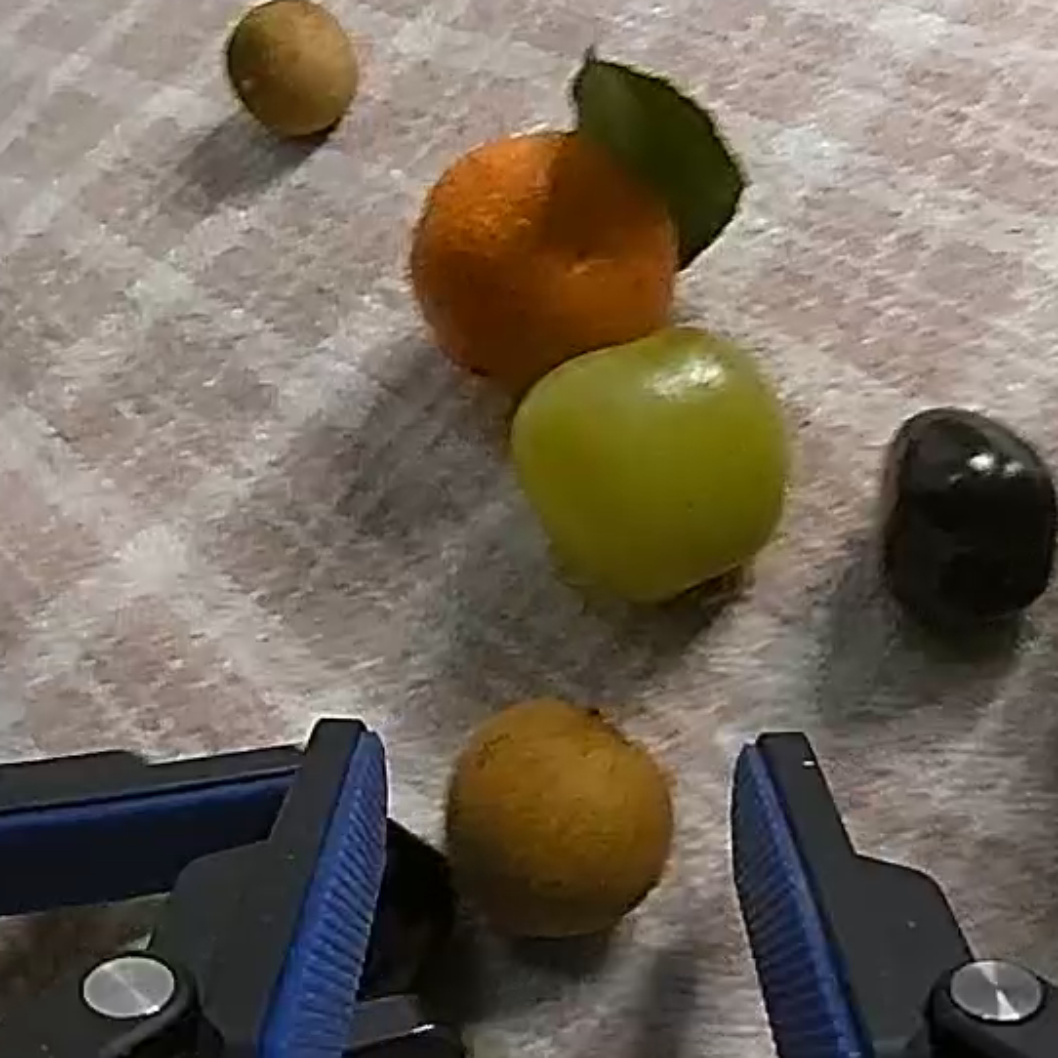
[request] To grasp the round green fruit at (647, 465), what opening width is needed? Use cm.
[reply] 3.3 cm
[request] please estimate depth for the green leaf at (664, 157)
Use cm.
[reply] 15.7 cm
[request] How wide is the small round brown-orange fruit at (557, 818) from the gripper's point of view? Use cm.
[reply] 2.4 cm
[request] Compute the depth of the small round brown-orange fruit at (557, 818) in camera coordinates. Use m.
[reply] 0.121 m
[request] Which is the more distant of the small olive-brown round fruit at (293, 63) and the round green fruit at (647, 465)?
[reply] the small olive-brown round fruit
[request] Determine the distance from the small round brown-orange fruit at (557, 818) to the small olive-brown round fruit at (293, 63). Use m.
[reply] 0.158 m
